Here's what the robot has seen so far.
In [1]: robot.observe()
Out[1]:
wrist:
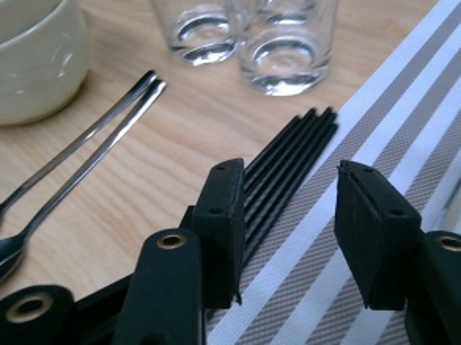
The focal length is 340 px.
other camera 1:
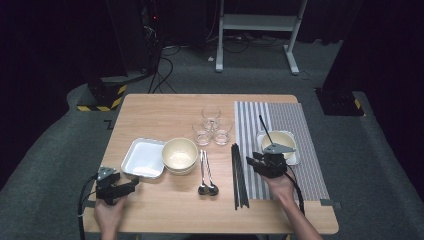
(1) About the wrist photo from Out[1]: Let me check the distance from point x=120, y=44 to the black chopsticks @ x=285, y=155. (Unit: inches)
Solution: 7.6 inches.
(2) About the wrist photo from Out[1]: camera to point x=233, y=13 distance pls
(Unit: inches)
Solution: 7.7 inches.
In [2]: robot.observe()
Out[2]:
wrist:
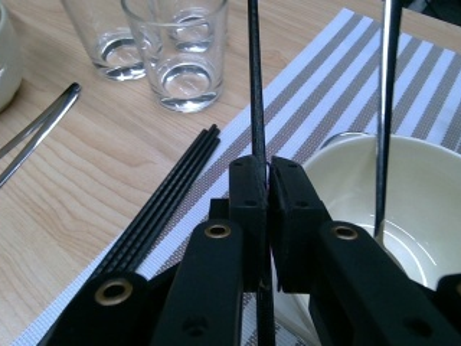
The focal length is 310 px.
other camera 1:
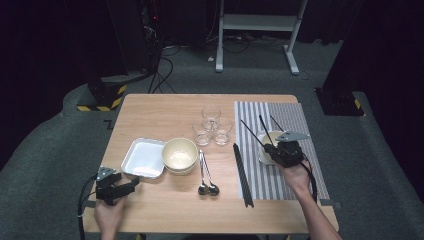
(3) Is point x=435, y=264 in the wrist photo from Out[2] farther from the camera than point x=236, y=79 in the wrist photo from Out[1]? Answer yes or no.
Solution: No.
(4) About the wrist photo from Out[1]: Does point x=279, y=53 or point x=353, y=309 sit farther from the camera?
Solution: Point x=279, y=53.
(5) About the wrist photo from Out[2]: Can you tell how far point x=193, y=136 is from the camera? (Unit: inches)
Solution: 10.1 inches.
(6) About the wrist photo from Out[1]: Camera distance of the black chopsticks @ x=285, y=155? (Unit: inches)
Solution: 7.6 inches.
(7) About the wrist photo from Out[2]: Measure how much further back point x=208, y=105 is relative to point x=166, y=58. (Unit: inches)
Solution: 2.0 inches.
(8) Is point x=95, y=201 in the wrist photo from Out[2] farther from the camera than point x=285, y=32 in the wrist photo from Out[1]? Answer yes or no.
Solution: Yes.
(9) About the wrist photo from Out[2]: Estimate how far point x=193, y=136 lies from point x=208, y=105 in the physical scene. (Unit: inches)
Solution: 1.3 inches.
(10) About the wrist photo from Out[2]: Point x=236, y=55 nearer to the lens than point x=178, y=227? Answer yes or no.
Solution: No.
